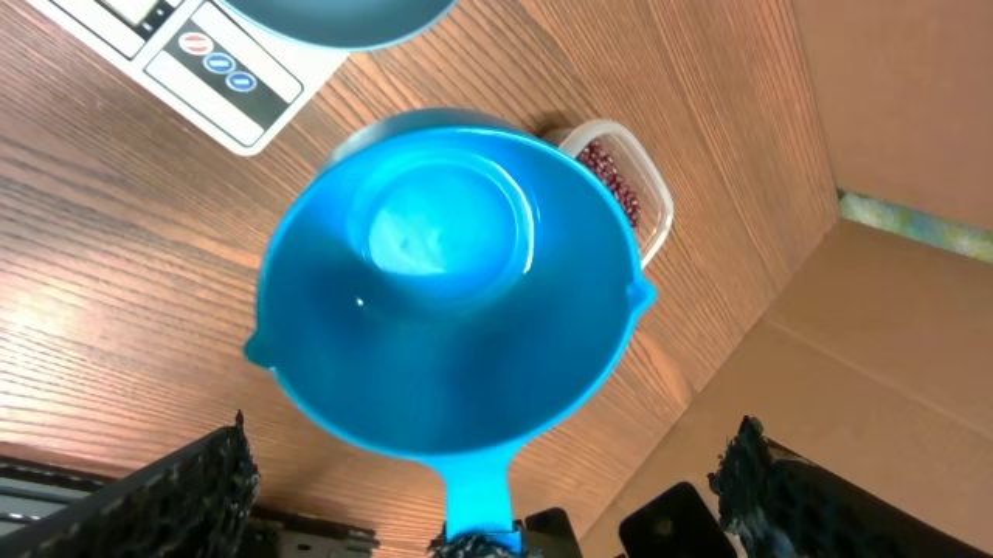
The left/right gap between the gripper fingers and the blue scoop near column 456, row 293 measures 1.3 cm left.
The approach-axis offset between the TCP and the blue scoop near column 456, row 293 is 7.4 cm.
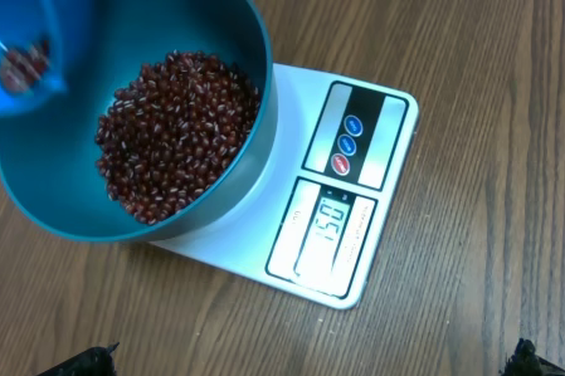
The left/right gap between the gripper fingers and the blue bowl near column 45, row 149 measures 16.9 cm left.
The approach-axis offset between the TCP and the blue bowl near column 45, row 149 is 17.7 cm.
